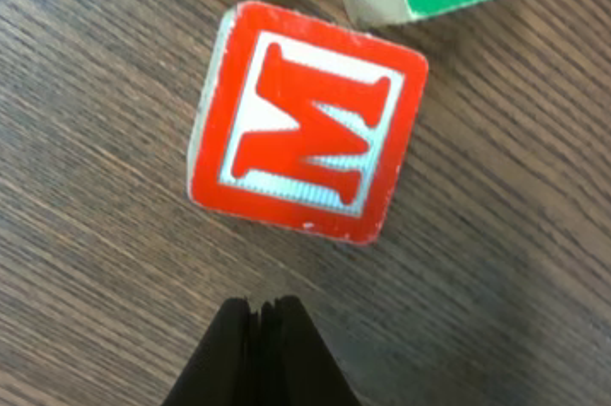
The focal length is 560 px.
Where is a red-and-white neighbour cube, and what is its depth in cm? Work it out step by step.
Pixel: (311, 86)
Edge pixels: (275, 223), (331, 25)
Apparent size = sqrt((331 - 275)**2 + (223 - 25)**2) = 206 px
Physical size ~ 3.0 cm
Distance from the camera = focal length * physical size / apparent size = 560 * 3.0 / 206 = 8.2 cm
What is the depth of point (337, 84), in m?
0.080
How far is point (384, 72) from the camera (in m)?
0.080
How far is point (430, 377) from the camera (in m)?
0.123
